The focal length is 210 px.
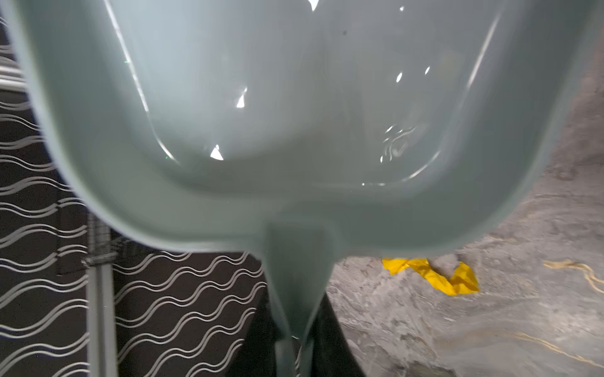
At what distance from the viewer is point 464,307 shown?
0.297m

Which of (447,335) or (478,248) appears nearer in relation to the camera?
(478,248)

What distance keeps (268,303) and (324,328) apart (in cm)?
2.2

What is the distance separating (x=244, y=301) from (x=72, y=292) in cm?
29.4

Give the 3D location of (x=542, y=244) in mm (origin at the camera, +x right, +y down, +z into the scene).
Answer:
(280, 71, 241)

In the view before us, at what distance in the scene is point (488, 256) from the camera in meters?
0.276

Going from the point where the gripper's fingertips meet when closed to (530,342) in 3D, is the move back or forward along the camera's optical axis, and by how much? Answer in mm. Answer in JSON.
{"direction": "forward", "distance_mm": 158}

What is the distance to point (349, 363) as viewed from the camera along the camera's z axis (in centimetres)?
6.1

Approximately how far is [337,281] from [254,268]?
0.206 m

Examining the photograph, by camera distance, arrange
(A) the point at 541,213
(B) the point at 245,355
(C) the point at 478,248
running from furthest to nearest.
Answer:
(C) the point at 478,248, (A) the point at 541,213, (B) the point at 245,355

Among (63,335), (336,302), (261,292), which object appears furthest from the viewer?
(261,292)

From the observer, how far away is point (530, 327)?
25.1 centimetres

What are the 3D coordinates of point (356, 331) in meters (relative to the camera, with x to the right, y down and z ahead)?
(0.122, 0.294, 0.432)

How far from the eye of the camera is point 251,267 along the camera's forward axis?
1.737 feet

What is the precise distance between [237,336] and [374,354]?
0.913 ft

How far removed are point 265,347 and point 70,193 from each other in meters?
0.512

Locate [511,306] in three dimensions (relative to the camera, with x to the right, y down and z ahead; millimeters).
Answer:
(266, 149, 262)

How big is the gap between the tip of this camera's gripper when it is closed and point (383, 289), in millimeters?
359

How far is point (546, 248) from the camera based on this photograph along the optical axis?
0.239 metres

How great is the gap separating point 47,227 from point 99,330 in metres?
0.181

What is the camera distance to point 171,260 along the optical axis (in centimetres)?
43.4

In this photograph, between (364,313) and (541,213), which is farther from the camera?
(364,313)

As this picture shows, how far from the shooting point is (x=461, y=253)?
0.297m

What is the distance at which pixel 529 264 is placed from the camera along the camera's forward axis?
249 millimetres

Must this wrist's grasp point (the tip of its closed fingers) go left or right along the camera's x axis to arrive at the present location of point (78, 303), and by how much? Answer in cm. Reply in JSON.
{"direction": "left", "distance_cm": 34.4}

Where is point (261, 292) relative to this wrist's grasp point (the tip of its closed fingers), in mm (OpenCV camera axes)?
(-87, 210, 423)

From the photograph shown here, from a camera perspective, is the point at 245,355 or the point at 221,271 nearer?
the point at 245,355
